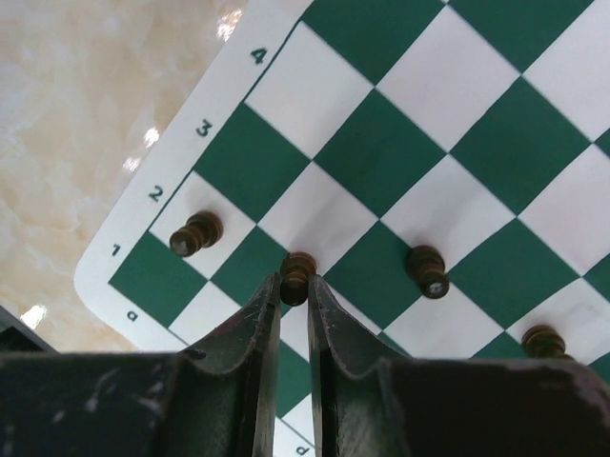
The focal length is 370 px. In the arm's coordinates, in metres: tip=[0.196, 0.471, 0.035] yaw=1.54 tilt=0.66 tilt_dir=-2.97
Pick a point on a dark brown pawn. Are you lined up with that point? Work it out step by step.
Dark brown pawn: pixel (298, 268)
Spot straight below the gripper: (295, 281)
Offset right in the picture ≈ -0.001 m
Offset up in the picture ≈ 0.002 m
Picture right, in the arm's axes = (cos(yaw), sin(yaw)) = (cos(1.54), sin(1.54)) = (0.031, 1.000)
Picture up, in the arm's axes = (-sin(yaw), cos(yaw)) = (-1.000, 0.031)
Move = offset right · picture right + offset up · picture up = -0.001 · (0.031, 1.000) + 0.002 · (-1.000, 0.031) = (-0.002, -0.001) m
New position = tip + move = (0.196, 0.471) + (-0.002, -0.001) = (0.194, 0.470) m
Length of the move = √((-0.002)² + (-0.001)²) = 0.002 m
Lined up (within 0.02 m)? 0.002 < 0.02, so yes
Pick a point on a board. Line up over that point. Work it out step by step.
Board: pixel (381, 152)
Spot straight below the gripper: (295, 281)
Offset right in the picture ≈ 0.031 m
Offset up in the picture ≈ 0.051 m
Picture right, in the arm's axes = (cos(yaw), sin(yaw)) = (cos(1.54), sin(1.54)) = (0.031, 1.000)
Picture up, in the arm's axes = (-sin(yaw), cos(yaw)) = (-1.000, 0.031)
Move = offset right · picture right + offset up · picture up = 0.031 · (0.031, 1.000) + 0.051 · (-1.000, 0.031) = (-0.050, 0.033) m
New position = tip + move = (0.196, 0.471) + (-0.050, 0.033) = (0.146, 0.504) m
Length of the move = √((-0.050)² + 0.033²) = 0.060 m
Lined up before the move (within 0.02 m)? 0.060 ≥ 0.02, so no
